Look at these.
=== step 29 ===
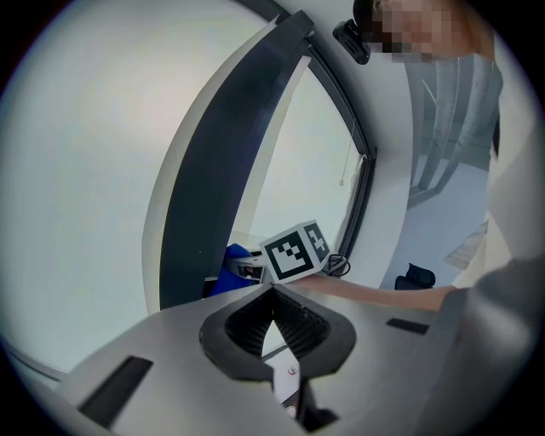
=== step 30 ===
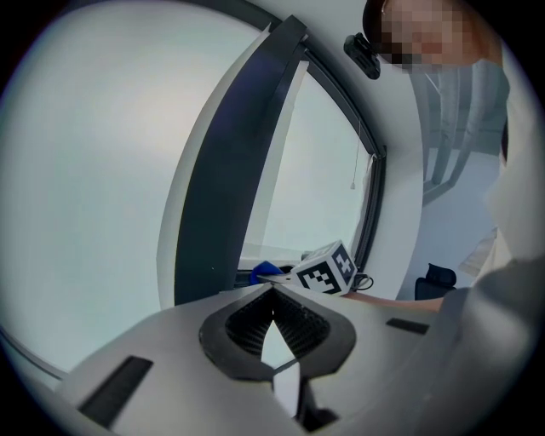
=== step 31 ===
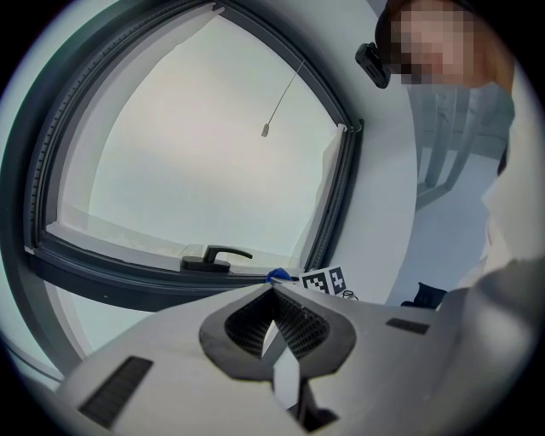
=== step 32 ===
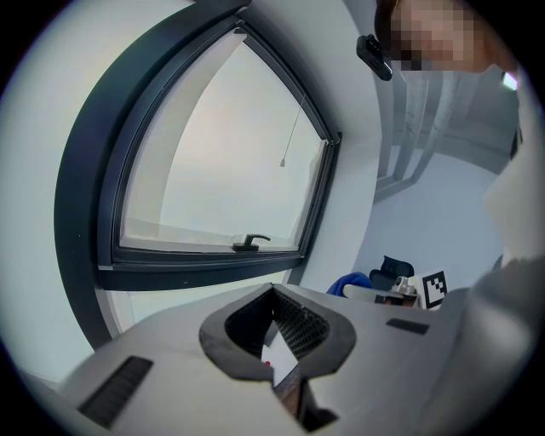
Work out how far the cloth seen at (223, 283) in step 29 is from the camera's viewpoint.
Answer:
242 mm.
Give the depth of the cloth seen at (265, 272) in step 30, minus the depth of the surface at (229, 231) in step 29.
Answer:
40 mm.
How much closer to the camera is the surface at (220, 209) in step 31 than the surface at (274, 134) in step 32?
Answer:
157 mm.
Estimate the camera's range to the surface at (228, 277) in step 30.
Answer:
230 mm.
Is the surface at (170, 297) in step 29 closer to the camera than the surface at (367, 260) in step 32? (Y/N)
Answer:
Y.
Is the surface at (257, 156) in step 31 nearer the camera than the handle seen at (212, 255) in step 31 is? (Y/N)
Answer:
N.
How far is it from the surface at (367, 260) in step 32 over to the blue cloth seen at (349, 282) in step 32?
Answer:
1598 mm.
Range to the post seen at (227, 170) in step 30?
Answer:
174 mm.
